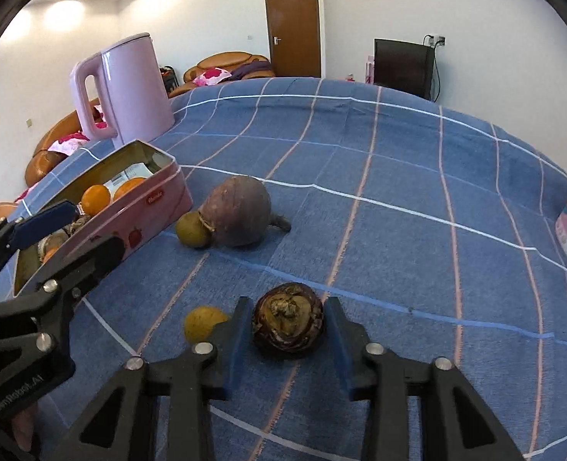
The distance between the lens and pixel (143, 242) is 17.5 centimetres.
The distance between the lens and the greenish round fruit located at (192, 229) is 15.4 centimetres.
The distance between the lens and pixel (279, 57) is 323.3 centimetres.
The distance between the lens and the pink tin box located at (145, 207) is 16.5 centimetres.
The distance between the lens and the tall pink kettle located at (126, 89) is 28.0 centimetres.
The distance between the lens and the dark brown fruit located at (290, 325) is 10.3 centimetres.
